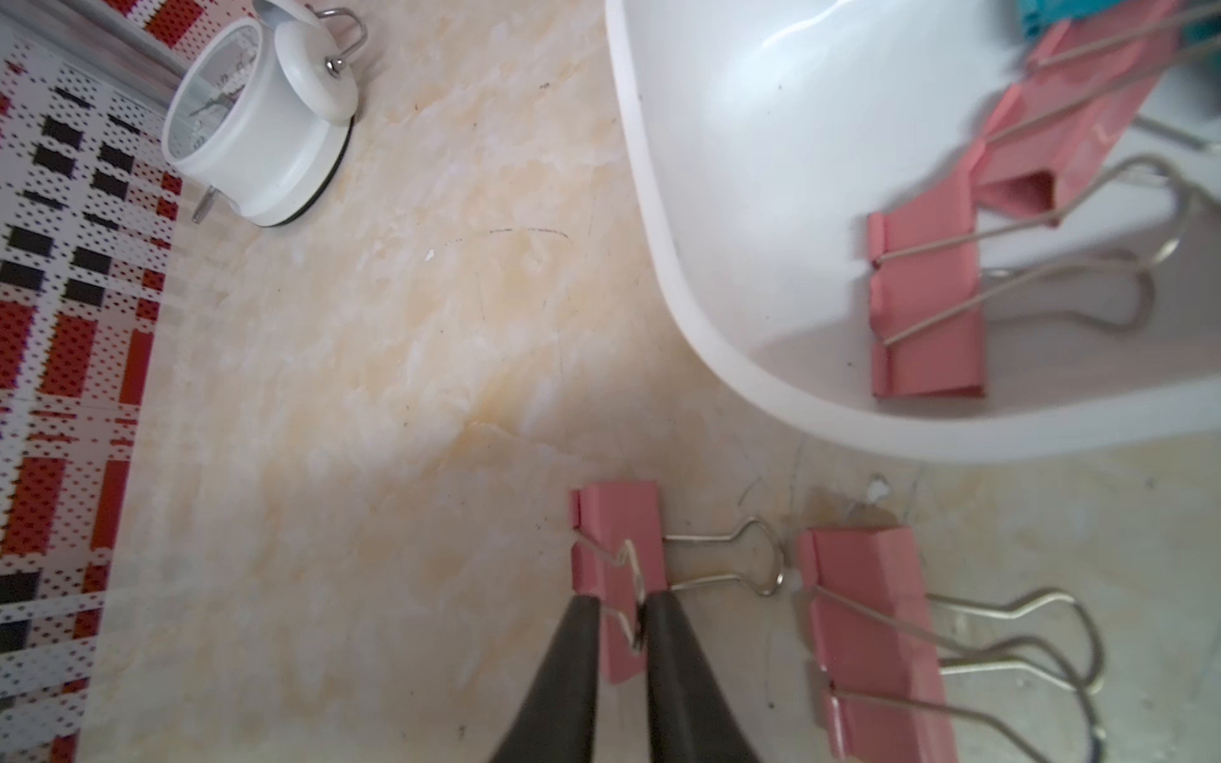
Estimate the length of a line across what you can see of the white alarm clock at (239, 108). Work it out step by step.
Actual size ≈ 12.2 cm
Edge pixels: (172, 98), (352, 127)
Size in the image = √((352 − 172)² + (127 − 98)²) = 182 px
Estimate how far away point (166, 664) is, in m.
0.255
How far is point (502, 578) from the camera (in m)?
0.167
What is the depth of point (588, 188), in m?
0.188
